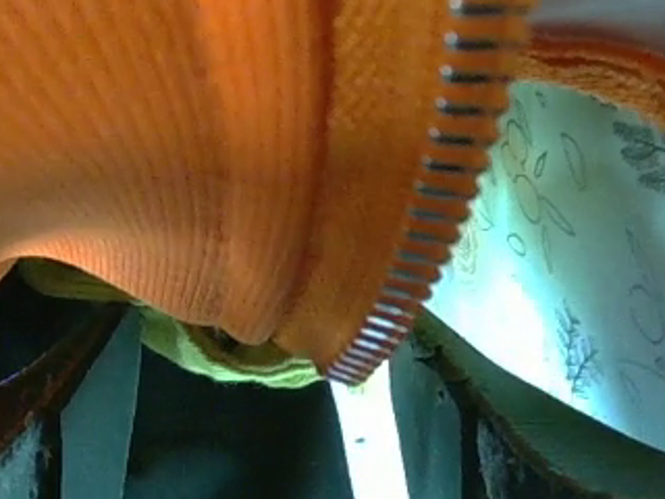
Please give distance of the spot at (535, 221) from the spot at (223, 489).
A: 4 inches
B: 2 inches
A
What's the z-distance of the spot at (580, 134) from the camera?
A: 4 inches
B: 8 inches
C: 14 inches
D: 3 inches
A
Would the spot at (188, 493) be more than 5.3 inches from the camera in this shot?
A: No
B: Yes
B
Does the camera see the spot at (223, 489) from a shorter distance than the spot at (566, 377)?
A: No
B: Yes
A
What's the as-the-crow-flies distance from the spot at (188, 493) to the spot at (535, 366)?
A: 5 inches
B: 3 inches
B
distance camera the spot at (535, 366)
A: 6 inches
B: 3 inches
A
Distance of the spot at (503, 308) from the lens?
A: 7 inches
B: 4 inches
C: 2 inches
A
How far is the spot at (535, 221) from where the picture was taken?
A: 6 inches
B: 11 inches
A
